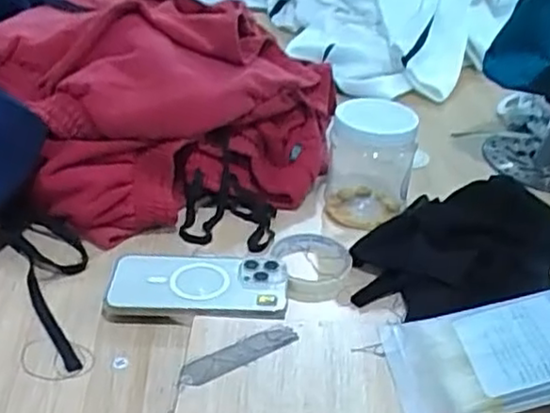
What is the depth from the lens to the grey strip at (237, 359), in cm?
53.2
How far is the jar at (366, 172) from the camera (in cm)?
78.0
